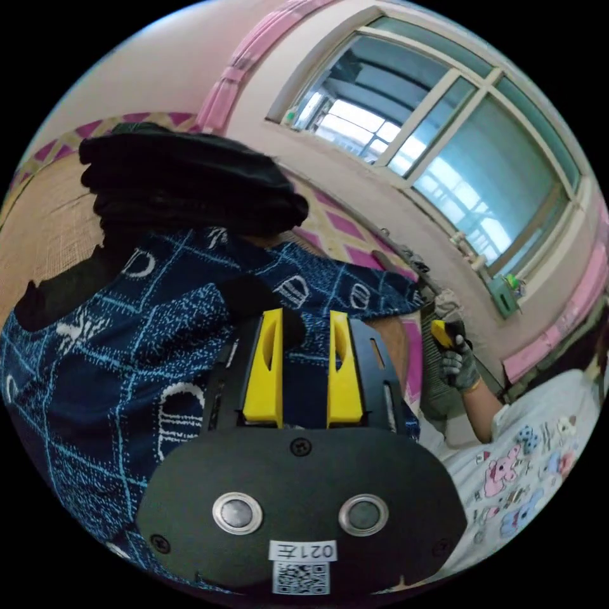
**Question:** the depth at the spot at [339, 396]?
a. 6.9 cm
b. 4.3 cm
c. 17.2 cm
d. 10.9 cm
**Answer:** a

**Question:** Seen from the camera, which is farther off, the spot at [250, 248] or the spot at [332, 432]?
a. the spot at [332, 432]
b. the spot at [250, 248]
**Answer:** b

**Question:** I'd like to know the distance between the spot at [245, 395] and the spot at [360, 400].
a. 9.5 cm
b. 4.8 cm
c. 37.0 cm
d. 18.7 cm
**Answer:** b

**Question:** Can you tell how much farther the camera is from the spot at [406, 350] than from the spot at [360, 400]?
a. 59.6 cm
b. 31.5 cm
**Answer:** b

